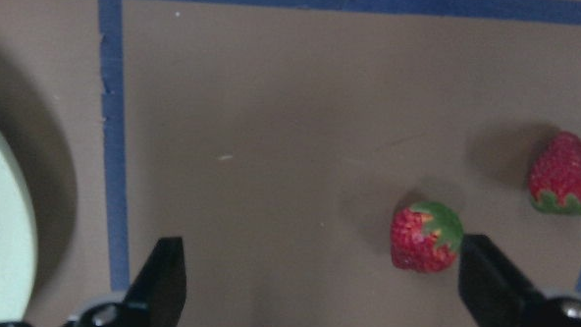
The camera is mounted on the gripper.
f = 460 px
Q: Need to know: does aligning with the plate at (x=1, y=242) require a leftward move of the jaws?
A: yes
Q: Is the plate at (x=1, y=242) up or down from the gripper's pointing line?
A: down
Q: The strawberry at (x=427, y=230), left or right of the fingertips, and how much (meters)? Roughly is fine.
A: right by 0.05 meters
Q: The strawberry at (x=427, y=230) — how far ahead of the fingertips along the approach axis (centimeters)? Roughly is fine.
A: roughly 4 centimeters
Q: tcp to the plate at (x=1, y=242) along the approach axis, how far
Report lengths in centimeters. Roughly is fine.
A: roughly 4 centimeters
